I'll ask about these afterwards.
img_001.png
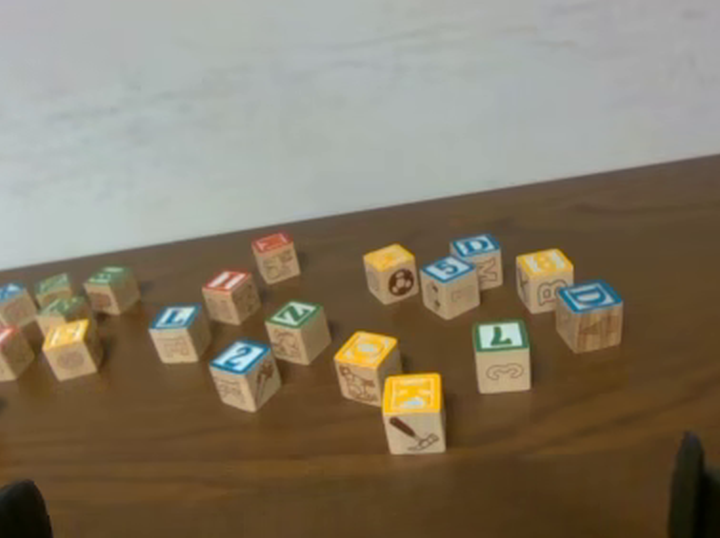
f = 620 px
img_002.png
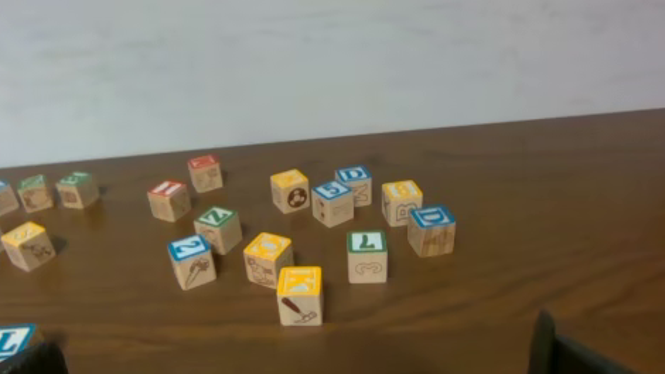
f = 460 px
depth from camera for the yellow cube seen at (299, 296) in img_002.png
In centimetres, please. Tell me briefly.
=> The yellow cube seen at (299, 296) in img_002.png sits 32 centimetres from the camera.
